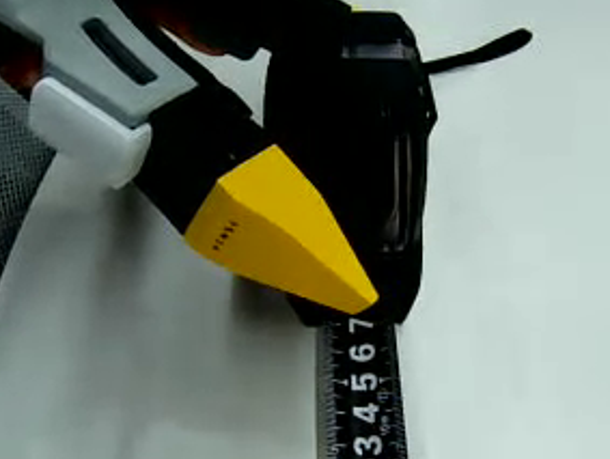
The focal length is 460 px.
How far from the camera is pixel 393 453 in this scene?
10.7cm

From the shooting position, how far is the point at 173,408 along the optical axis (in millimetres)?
148

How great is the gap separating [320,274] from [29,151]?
0.250 meters

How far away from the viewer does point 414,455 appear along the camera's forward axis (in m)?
0.125

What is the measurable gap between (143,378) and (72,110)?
0.103m

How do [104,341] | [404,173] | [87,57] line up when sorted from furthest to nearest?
1. [104,341]
2. [404,173]
3. [87,57]

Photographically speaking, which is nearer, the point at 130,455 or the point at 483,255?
the point at 130,455

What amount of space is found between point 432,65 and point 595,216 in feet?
0.433

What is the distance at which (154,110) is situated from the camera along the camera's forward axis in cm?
10.1

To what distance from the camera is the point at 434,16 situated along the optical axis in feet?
0.984

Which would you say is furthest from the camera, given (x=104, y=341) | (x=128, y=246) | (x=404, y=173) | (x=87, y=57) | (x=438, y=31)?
(x=438, y=31)

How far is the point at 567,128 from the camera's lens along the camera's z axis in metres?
0.203

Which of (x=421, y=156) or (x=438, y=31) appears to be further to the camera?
(x=438, y=31)

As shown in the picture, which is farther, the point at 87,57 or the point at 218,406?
the point at 218,406

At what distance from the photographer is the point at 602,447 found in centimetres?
11.2

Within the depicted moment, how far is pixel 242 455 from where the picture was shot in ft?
0.439

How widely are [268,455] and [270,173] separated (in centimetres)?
8.8

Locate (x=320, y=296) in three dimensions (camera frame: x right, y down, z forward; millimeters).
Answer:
(4, 17, 115)

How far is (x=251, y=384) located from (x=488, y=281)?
94mm

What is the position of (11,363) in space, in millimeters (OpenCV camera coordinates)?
(-137, 54, 172)

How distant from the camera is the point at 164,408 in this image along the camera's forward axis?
14.9cm

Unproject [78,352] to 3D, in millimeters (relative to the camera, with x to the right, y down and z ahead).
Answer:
(-96, 47, 169)

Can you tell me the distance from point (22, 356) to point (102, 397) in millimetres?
54
